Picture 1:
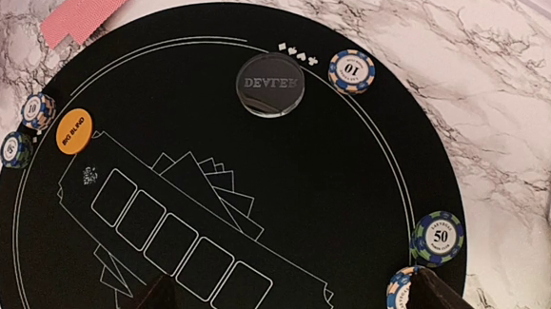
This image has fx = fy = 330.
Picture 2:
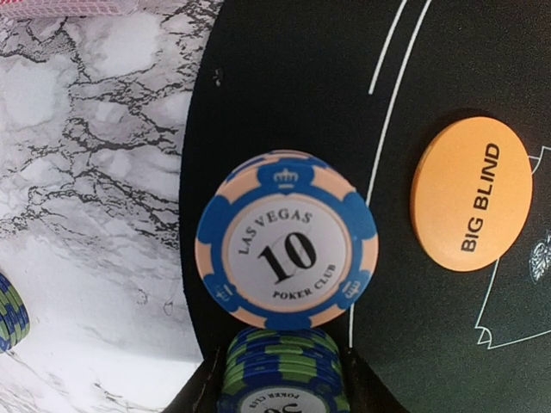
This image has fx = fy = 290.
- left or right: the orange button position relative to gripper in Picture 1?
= left
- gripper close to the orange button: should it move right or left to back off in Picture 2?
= left
